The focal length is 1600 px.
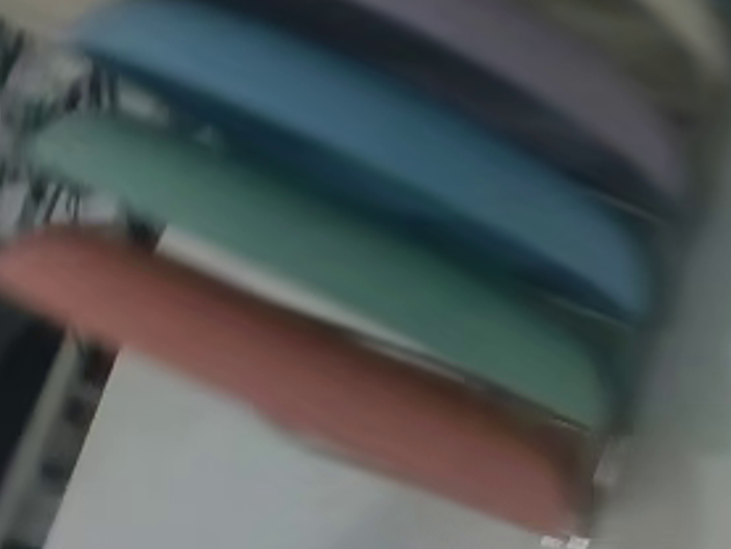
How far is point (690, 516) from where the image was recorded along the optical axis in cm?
48.2

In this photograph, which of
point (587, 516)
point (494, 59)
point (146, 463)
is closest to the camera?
point (494, 59)

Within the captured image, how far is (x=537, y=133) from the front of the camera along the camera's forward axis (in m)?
0.44

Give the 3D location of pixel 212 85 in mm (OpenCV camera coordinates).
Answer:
(-39, -49, 419)

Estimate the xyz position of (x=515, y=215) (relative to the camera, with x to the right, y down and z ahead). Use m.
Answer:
(0.040, -0.016, 0.422)

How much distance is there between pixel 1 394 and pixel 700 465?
106.5 cm

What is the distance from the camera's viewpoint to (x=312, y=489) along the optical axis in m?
0.69

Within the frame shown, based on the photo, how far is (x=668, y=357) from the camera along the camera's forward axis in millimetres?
516

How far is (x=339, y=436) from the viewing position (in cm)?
43.9

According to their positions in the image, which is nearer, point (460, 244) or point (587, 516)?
point (460, 244)

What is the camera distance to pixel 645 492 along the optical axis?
0.50 meters

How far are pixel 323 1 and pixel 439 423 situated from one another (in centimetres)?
11.8

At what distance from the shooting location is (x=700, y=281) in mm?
516

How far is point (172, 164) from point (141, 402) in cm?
48.9

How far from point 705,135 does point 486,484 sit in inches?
6.14

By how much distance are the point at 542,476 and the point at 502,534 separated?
0.352 feet

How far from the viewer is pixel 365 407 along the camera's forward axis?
43.5 centimetres

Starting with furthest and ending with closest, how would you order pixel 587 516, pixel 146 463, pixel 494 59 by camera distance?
1. pixel 146 463
2. pixel 587 516
3. pixel 494 59

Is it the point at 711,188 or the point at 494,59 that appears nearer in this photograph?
the point at 494,59

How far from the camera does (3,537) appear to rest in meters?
1.40

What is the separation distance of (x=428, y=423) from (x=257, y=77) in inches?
4.15

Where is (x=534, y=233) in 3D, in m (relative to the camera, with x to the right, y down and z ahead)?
(0.045, -0.011, 0.425)
